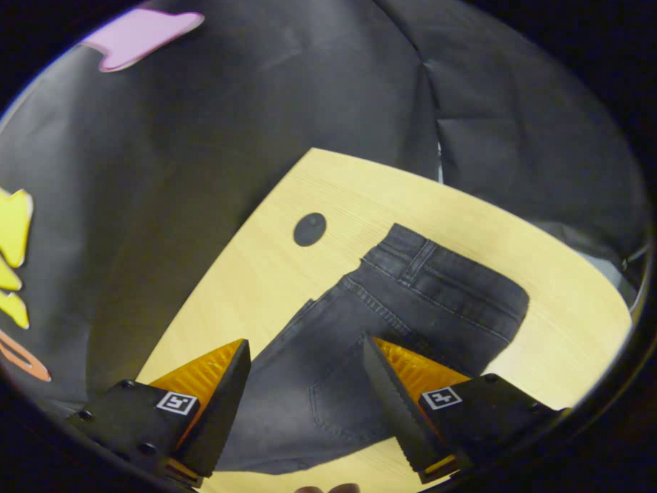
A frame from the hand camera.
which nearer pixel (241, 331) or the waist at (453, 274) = waist at (453, 274)
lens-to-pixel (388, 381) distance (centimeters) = 9
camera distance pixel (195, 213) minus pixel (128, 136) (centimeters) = 15
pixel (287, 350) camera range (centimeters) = 25
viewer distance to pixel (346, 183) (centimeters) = 34
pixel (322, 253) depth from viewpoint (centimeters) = 30
